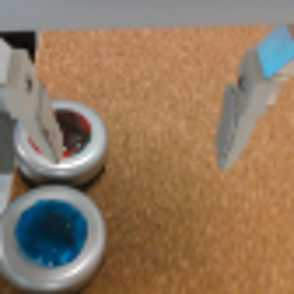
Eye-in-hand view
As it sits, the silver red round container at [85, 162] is 1.5 inches tall.
